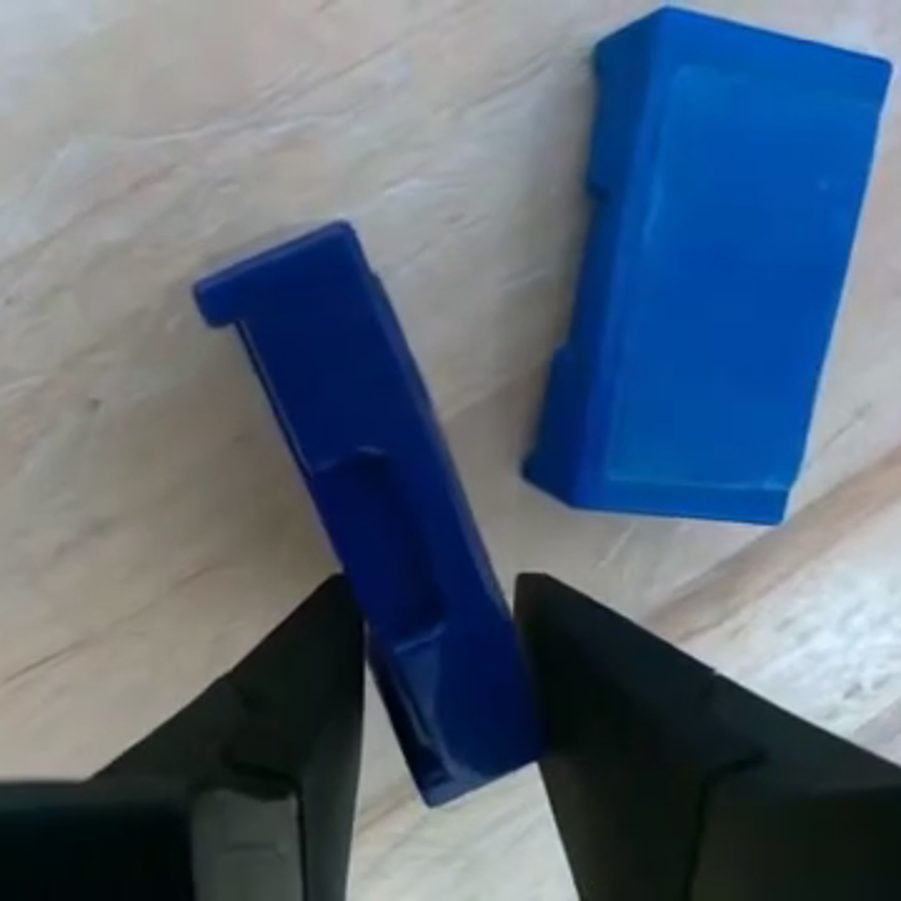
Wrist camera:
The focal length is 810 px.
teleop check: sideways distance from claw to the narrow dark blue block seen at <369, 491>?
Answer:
Seen from the wrist camera, the narrow dark blue block seen at <369, 491> is offset from the fingertips by 0.9cm to the left.
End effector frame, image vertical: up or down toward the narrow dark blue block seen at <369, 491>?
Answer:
In the camera picture, the vertical way to aim at the narrow dark blue block seen at <369, 491> is up.
